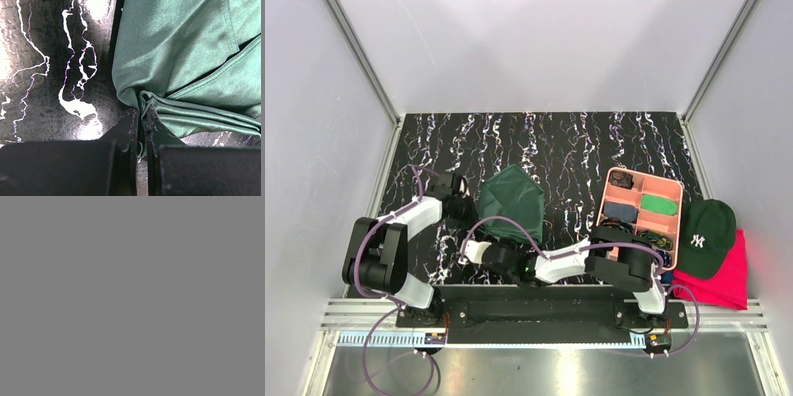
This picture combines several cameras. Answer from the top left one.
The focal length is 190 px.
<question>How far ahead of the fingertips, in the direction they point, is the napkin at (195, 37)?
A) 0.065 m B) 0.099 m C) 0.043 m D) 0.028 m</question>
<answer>C</answer>
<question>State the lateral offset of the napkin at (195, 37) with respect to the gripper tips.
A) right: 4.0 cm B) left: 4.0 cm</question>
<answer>A</answer>
